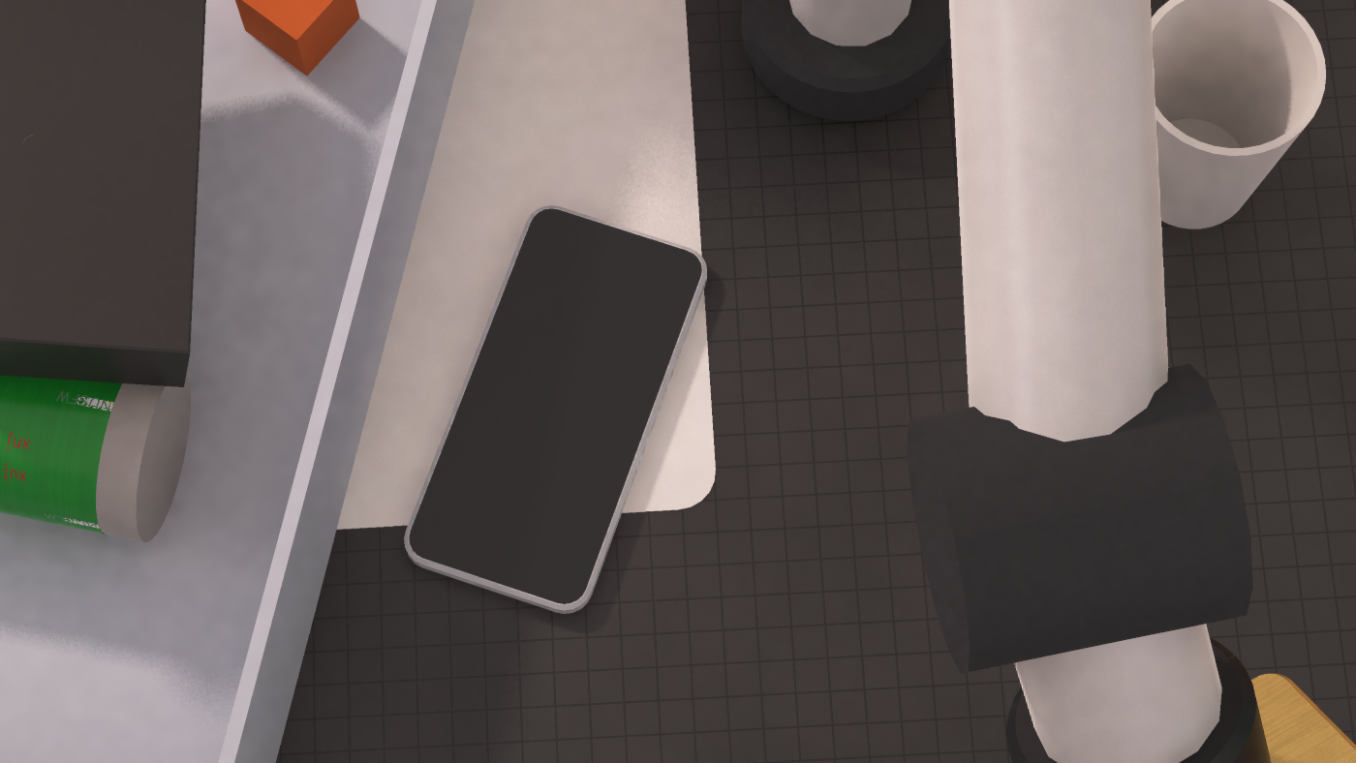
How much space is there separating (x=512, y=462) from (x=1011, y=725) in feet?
1.257

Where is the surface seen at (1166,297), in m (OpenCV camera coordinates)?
(0.189, -0.032, 1.169)

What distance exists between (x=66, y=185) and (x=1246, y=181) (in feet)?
1.419

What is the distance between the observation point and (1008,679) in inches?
44.07

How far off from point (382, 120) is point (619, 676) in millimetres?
244

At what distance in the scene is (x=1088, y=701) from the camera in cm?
74.8

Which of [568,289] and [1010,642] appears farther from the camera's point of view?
[568,289]

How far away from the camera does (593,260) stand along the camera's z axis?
3.827ft

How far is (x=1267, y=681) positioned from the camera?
83.7 centimetres

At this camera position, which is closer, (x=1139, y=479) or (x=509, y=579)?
(x=1139, y=479)

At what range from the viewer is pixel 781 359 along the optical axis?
3.811 feet

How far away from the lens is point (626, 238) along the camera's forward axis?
3.836 ft

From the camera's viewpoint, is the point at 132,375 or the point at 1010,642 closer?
the point at 1010,642

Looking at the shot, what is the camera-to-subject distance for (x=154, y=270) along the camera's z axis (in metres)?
1.079

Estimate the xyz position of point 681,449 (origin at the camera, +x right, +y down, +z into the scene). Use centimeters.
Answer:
(0.1, 2.6, 114.9)

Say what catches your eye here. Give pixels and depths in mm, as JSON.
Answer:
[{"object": "cup", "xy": [1228, 100], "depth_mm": 1170}]

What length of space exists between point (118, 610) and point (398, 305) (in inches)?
6.24

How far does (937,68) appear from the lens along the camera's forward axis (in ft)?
3.895
